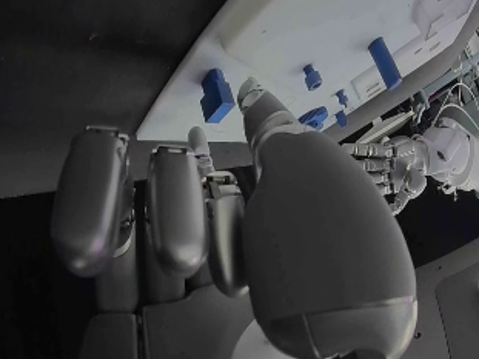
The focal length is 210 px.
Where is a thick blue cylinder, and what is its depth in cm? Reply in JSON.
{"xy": [384, 59], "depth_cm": 14.9}
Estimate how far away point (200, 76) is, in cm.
13.9
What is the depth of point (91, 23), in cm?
7.7
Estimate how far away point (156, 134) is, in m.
0.180
